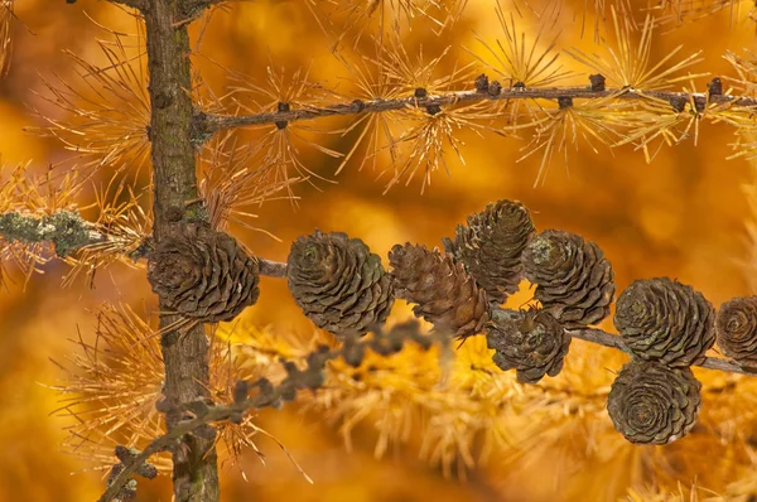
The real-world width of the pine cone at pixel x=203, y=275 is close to 0.03 metres.
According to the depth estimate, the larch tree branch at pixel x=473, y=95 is 0.42 metres from the camera.
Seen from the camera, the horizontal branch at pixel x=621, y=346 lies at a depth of 0.41 metres.
